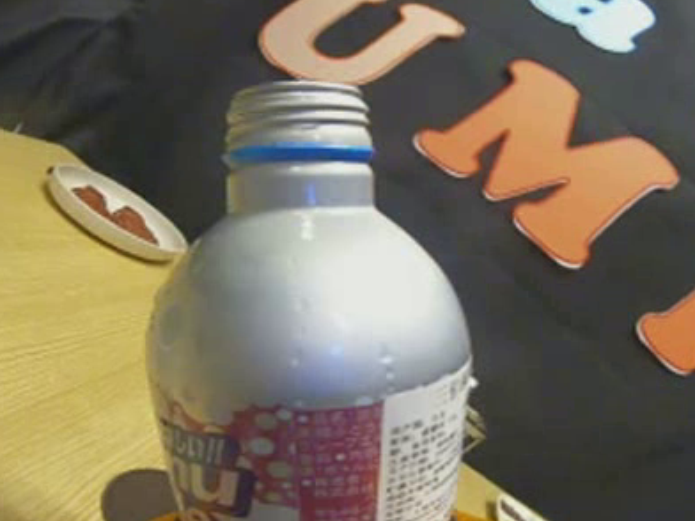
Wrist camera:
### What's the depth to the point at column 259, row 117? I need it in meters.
0.107 m.

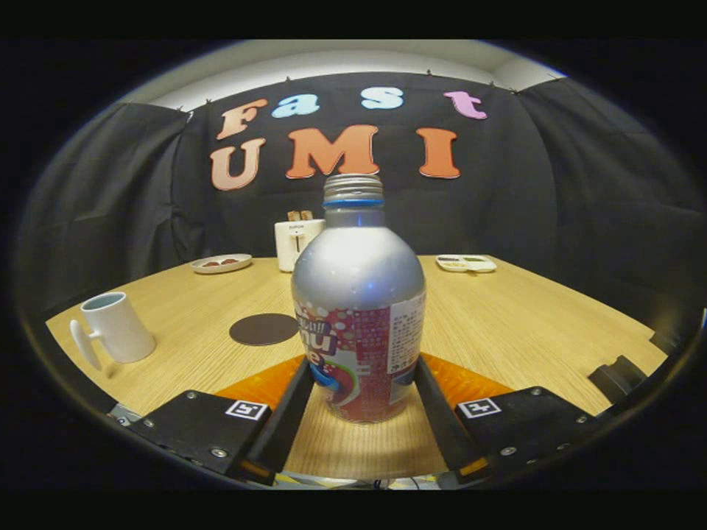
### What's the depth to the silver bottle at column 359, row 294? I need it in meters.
0.098 m.

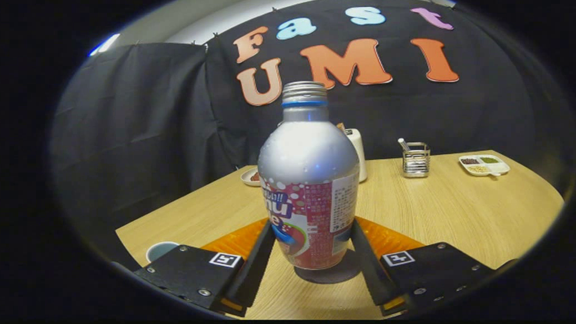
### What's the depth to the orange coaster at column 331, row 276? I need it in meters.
0.195 m.

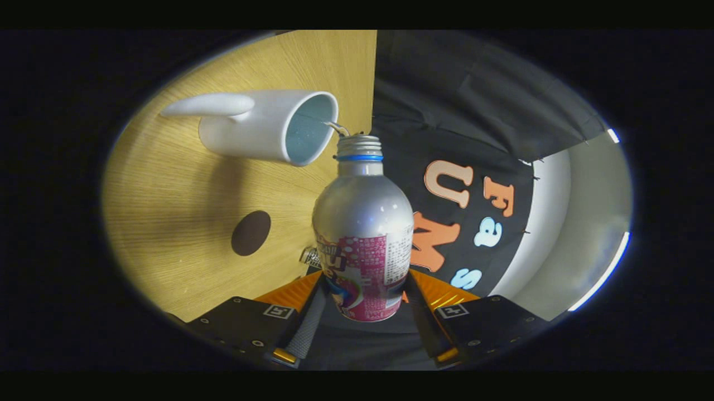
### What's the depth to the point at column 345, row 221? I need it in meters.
0.095 m.

